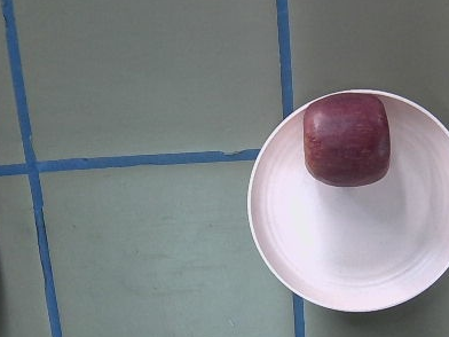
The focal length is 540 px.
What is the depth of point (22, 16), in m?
0.47
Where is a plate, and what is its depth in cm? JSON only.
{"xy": [355, 249], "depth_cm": 49.9}
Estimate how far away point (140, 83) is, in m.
0.48
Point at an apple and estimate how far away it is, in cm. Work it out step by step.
Pixel: (345, 124)
Edges: (347, 93), (347, 186)
Size in pixels = 186 - 93 = 93 px
Physical size: about 7.2 cm
Distance from the camera = focal length * physical size / size in pixels = 540 * 7.2 / 93 = 41.8 cm
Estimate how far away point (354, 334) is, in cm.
52.3
